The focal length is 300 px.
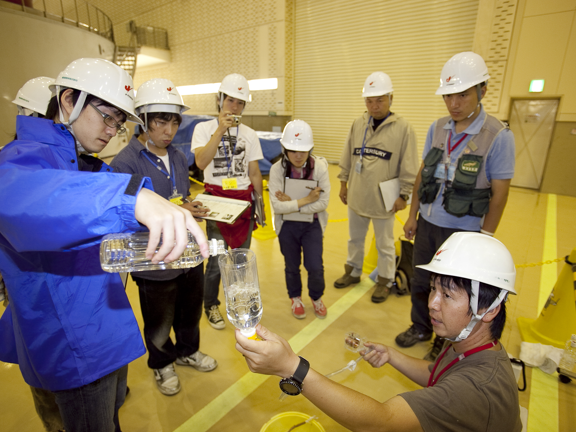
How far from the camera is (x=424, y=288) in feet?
9.48

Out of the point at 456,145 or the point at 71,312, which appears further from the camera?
the point at 456,145

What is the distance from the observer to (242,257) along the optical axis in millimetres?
1251

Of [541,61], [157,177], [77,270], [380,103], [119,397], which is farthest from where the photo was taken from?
[541,61]

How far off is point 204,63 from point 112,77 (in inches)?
702

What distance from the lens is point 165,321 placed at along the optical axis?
2.41m

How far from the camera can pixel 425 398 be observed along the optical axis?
3.90ft

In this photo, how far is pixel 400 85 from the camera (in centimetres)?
1061

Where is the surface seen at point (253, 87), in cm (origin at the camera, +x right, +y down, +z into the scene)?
(-168, -634, 1478)

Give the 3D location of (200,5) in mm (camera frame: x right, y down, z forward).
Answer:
(-4694, -11278, 16073)

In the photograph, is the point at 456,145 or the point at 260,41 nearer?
the point at 456,145

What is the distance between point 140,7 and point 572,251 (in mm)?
24130

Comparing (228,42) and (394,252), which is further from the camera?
(228,42)

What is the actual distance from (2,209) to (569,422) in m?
3.68

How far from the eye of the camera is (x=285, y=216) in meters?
3.35

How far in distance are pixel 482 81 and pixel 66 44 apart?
38.7ft

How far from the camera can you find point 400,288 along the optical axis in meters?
3.96

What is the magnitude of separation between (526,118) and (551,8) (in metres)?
2.75

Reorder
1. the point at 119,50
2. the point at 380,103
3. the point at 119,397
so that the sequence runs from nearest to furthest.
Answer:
the point at 119,397 → the point at 380,103 → the point at 119,50

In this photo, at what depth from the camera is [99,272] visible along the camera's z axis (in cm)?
134

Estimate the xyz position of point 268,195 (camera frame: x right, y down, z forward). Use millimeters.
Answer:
(-417, -431, 6356)

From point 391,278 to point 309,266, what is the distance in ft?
3.99

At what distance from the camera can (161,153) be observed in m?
2.46
